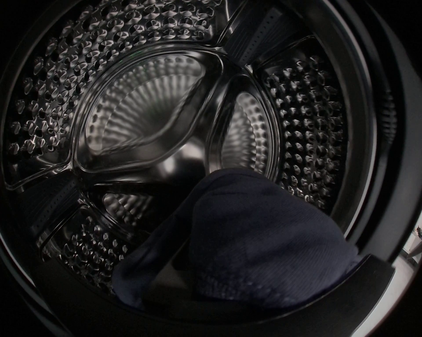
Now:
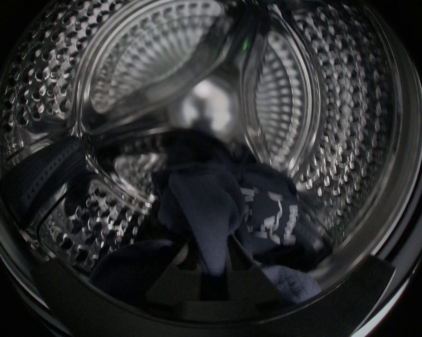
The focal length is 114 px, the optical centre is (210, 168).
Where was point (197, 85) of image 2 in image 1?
[174, 148]
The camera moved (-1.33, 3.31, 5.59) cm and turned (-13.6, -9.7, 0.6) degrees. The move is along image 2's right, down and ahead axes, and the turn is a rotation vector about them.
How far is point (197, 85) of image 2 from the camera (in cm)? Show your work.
Match in image 1: (174, 148)
Lens distortion: too large to triangulate
Estimated depth ≈ 13.3 cm
